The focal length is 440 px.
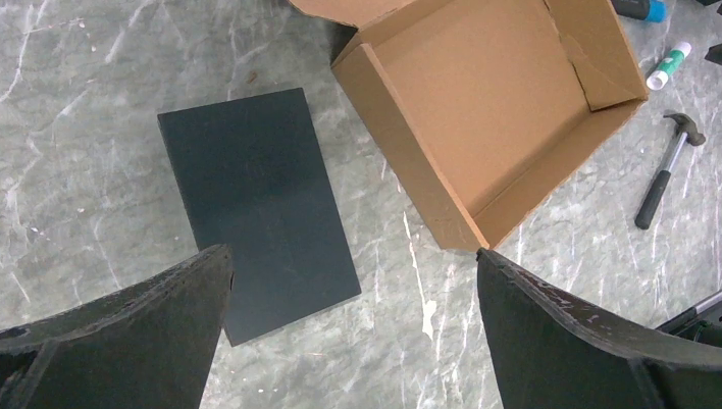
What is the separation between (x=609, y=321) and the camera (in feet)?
0.277

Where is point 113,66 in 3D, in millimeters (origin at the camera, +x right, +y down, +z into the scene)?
(-163, -91, 292)

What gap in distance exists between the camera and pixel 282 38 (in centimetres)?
34.0

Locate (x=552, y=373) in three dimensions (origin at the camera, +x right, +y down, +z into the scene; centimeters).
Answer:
(3.8, 3.4, 8.7)

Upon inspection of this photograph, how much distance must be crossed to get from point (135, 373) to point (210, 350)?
4.2cm

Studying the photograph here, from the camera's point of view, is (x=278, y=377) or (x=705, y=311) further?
(x=705, y=311)

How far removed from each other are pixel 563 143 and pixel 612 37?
0.110 metres

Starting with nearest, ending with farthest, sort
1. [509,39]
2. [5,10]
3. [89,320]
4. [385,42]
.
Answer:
[89,320] < [5,10] < [385,42] < [509,39]

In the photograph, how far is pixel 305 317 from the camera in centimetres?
34.0

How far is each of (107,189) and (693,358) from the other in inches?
12.30

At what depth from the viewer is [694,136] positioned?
546 millimetres

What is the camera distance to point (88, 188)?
28.3cm

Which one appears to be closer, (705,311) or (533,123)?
(533,123)

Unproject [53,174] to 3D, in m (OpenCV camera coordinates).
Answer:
(-0.191, -0.018, 0.276)

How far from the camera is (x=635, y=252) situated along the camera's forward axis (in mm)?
507

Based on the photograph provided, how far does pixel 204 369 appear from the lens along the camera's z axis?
12.6cm

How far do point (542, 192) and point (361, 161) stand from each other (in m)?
0.161

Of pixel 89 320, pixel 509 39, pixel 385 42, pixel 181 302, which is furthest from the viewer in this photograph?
pixel 509 39

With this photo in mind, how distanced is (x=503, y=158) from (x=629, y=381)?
0.383 m

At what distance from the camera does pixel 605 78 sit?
0.449 m

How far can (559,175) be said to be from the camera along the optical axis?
1.281ft

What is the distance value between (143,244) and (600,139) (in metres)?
0.401

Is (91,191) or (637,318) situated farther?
(637,318)
